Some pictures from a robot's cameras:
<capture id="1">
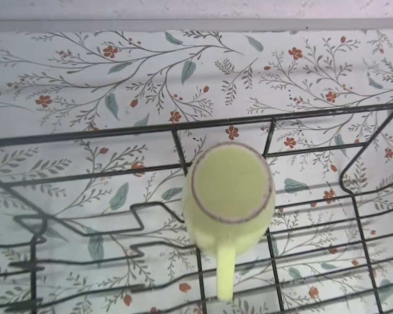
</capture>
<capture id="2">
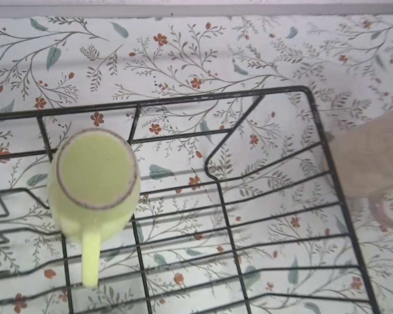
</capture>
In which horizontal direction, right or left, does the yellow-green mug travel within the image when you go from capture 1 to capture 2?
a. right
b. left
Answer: b. left
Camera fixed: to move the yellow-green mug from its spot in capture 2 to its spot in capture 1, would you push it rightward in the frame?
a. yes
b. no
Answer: a. yes
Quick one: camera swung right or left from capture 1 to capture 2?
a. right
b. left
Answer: a. right
